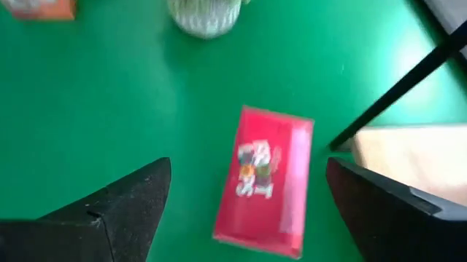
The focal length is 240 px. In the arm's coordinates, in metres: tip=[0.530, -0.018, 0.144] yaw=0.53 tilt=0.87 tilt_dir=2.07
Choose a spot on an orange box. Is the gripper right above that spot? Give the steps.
Orange box: pixel (47, 11)
Spot straight below the gripper: (238, 218)
Error right in the image ≈ -0.241 m
Error up in the image ≈ 0.238 m
Image right, in the arm's axes = (cos(yaw), sin(yaw)) = (cos(0.53), sin(0.53)) = (0.863, 0.506)
Image up, in the arm's axes = (-sin(yaw), cos(yaw)) = (-0.506, 0.863)
Move = error right × image right + error up × image up = -0.241 × (0.863, 0.506) + 0.238 × (-0.506, 0.863) = (-0.328, 0.083) m
New position = tip + move = (0.530, -0.018) + (-0.328, 0.083) = (0.202, 0.065) m
Length of the move = √((-0.328)² + 0.083²) = 0.338 m
Lined up (within 0.02 m)? 0.338 ≥ 0.02, so no
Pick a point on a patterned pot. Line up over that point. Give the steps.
Patterned pot: pixel (205, 17)
Spot straight below the gripper: (238, 218)
Error right in the image ≈ -0.039 m
Error up in the image ≈ 0.210 m
Image right, in the arm's axes = (cos(yaw), sin(yaw)) = (cos(0.53), sin(0.53)) = (0.863, 0.506)
Image up, in the arm's axes = (-sin(yaw), cos(yaw)) = (-0.506, 0.863)
Move = error right × image right + error up × image up = -0.039 × (0.863, 0.506) + 0.210 × (-0.506, 0.863) = (-0.140, 0.161) m
New position = tip + move = (0.530, -0.018) + (-0.140, 0.161) = (0.390, 0.143) m
Length of the move = √((-0.140)² + 0.161²) = 0.213 m
Lined up already (within 0.02 m)? 0.213 ≥ 0.02, so no
